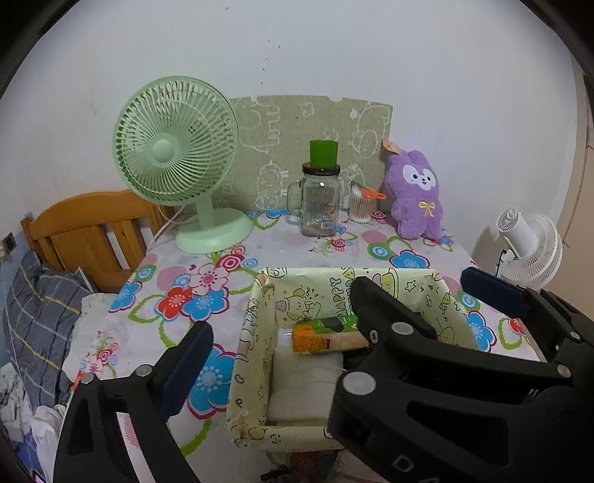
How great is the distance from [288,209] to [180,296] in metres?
0.340

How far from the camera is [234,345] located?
0.842 feet

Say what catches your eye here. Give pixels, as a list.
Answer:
- wooden headboard [93, 226]

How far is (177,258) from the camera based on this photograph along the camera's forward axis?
0.399m

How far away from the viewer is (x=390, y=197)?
19.98 inches

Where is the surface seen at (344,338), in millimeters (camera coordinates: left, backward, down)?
(-40, -194, 71)

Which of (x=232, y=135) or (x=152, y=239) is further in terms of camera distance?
(x=152, y=239)

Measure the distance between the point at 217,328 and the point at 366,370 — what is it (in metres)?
0.262

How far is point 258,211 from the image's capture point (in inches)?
21.82

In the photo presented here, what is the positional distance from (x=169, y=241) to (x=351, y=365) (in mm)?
447

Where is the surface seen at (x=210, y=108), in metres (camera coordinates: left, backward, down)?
(0.121, -0.245, -0.206)

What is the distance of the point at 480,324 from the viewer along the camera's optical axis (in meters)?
0.264

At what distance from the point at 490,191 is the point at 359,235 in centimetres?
54.5

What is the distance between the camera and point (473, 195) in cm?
55.0

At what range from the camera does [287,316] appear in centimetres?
25.0

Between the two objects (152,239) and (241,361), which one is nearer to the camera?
(241,361)

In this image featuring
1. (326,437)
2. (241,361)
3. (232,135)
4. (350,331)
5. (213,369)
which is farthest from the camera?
(232,135)

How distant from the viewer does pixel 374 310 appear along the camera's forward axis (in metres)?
0.086
